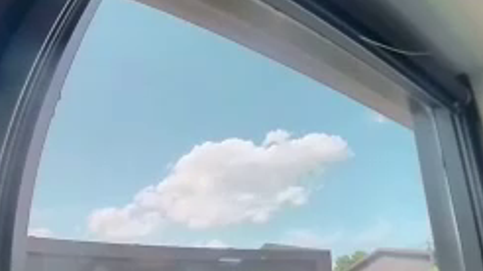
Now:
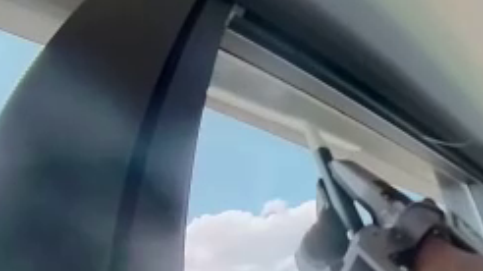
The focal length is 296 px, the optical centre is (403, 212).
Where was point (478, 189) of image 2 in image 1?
[441, 113]
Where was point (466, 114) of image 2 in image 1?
[430, 28]
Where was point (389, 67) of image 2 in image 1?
out of view
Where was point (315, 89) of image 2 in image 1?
out of view
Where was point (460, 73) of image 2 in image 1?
out of view
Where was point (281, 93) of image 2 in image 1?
out of view
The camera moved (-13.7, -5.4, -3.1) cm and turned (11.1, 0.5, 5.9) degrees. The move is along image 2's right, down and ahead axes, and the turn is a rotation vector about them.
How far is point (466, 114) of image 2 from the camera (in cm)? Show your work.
Same point in image 1: (430, 28)
Lens distortion: too large to triangulate
Estimated depth ~ 71.5 cm
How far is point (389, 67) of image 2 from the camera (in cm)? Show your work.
Same point in image 1: out of view, so can't triangulate
Estimated depth ~ 53.8 cm
